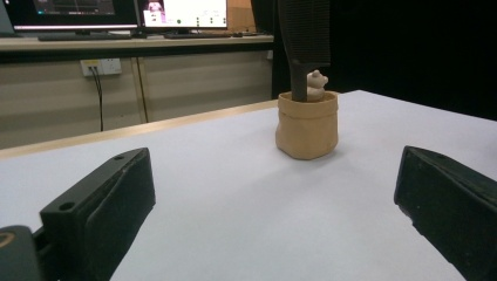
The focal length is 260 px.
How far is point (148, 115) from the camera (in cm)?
148.2
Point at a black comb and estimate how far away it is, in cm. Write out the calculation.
Pixel: (304, 14)
Opposite edges: (286, 51), (328, 50)
Size in pixels = sqrt((328 - 286)^2 + (51 - 50)^2) = 42 px
Real size: about 4.4 cm
Depth = focal length * real size / size in pixels = 260 * 4.4 / 42 = 27.2 cm
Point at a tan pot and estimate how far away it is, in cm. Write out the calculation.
Pixel: (307, 125)
Opposite edges: (278, 125), (336, 125)
Size in pixels = 336 - 278 = 58 px
Real size: about 7.5 cm
Depth = focal length * real size / size in pixels = 260 * 7.5 / 58 = 33.6 cm
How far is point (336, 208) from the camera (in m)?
0.25
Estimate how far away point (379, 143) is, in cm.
38.0
